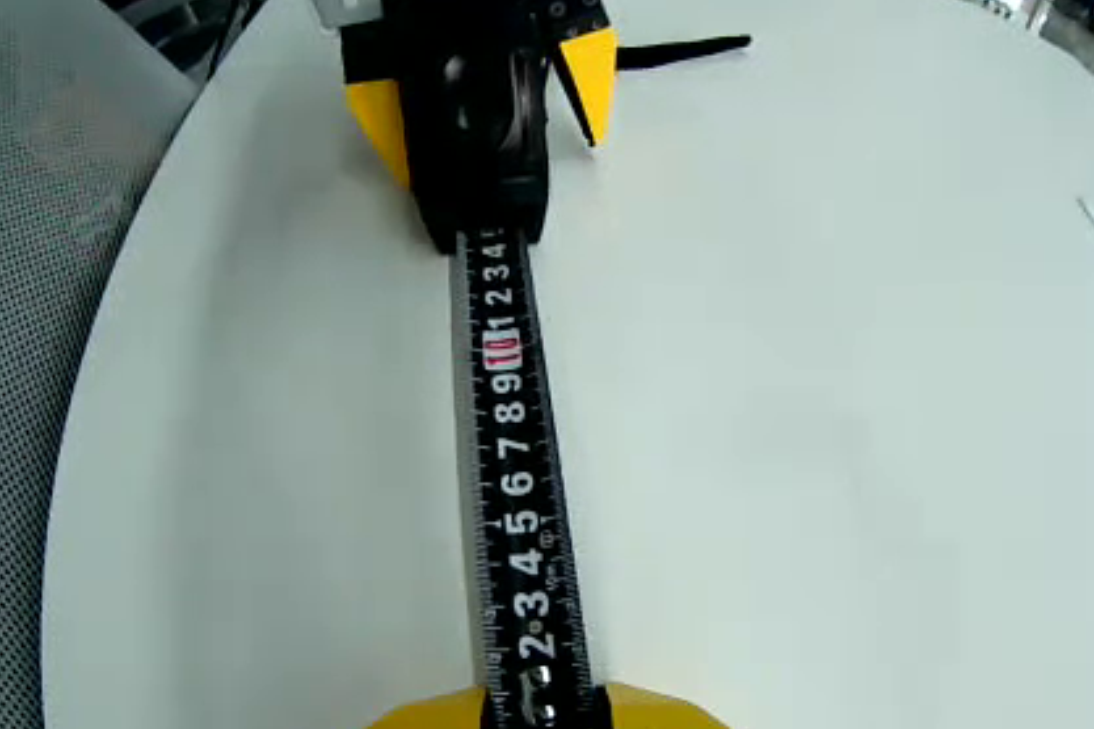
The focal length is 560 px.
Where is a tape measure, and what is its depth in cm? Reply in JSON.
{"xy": [536, 672], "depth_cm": 11.6}
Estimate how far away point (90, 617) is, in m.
0.13
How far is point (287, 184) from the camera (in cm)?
21.0
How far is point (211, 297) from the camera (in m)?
0.18
